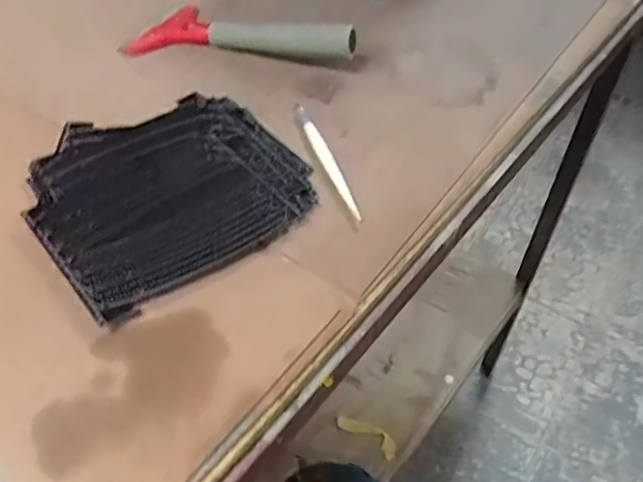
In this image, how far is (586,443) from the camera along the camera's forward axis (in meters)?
1.144

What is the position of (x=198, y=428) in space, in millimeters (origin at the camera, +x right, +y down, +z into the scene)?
(-69, 104, 361)

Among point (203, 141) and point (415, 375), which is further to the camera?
point (415, 375)

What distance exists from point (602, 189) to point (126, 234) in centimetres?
117.3

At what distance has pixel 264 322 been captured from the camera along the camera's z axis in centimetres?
41.2

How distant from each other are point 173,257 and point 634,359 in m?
1.056

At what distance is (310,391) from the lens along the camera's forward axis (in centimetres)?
39.4

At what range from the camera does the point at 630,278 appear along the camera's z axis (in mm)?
1315

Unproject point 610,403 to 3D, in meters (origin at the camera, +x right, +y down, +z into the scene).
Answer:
(0.509, 0.287, 1.184)

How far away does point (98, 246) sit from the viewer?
42.8cm

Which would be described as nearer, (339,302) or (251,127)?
(339,302)

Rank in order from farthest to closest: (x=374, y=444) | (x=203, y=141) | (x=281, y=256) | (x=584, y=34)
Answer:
1. (x=374, y=444)
2. (x=584, y=34)
3. (x=203, y=141)
4. (x=281, y=256)

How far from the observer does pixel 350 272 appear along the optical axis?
0.442 metres

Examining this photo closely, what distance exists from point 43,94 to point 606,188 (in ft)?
3.775

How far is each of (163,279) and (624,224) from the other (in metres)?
1.202

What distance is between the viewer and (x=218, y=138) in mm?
514

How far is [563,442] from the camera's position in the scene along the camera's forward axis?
1.146 meters

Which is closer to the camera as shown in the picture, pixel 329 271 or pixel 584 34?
pixel 329 271

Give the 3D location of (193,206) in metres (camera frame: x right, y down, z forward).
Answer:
(-0.092, -0.025, 0.467)

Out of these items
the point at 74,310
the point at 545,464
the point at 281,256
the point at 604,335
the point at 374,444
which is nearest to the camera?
the point at 74,310

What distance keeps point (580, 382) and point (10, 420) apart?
3.542ft

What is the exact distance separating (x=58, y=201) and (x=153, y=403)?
0.176 meters

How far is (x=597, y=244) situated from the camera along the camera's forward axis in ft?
4.483
